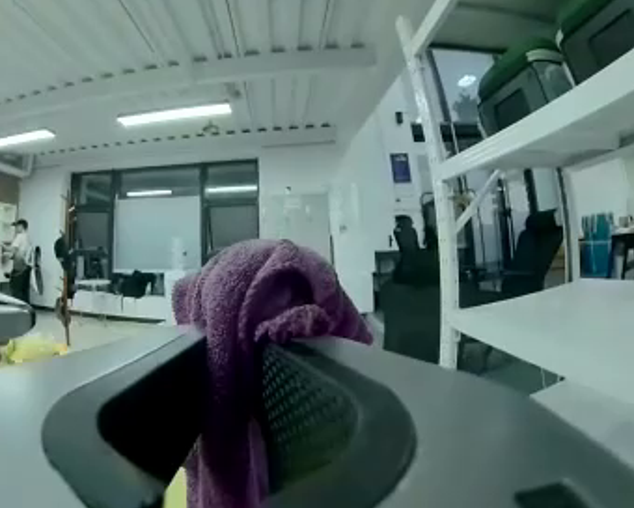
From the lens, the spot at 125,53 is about 1601 mm away.
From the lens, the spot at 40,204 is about 3255 mm away.
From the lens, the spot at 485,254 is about 4733 mm away.
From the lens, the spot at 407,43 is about 824 mm away.
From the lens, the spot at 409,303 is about 1644 mm away.
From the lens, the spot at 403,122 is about 4286 mm away.
